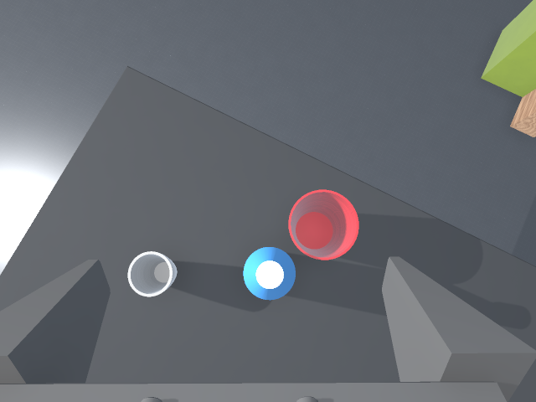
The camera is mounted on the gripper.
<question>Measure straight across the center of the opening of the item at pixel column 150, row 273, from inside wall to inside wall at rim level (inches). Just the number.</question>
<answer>2.1</answer>
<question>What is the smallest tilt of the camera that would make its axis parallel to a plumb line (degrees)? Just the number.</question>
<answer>9</answer>
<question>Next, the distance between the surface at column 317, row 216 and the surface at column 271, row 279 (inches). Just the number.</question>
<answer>8.3</answer>
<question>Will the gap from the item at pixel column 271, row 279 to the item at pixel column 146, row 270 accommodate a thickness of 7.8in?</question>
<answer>no</answer>
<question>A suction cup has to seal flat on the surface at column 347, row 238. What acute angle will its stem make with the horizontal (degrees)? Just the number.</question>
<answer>8</answer>
